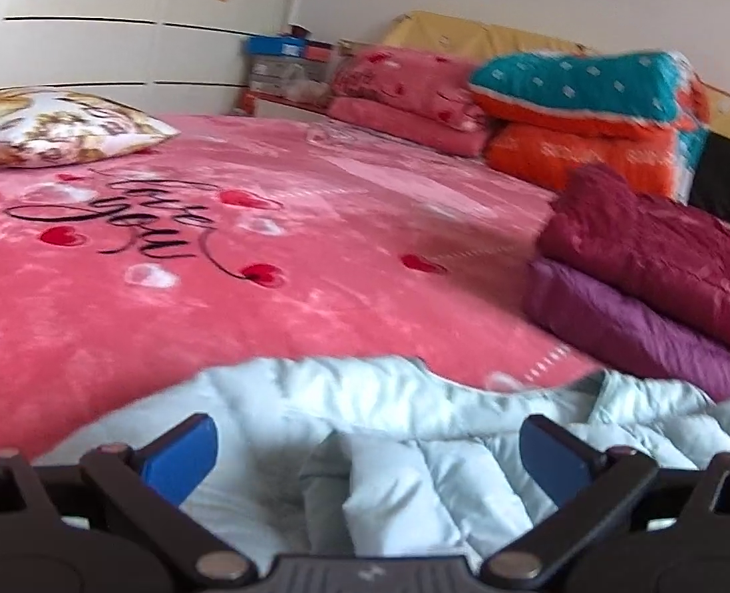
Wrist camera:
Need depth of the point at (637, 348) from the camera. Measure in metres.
Approx. 0.40 metres
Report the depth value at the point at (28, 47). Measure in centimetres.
Approx. 147 centimetres
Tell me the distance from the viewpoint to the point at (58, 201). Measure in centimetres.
Approx. 48 centimetres
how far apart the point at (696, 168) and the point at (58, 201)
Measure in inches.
Approx. 59 inches
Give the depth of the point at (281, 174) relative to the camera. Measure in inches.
Approx. 31 inches
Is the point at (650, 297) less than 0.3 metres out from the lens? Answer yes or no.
No
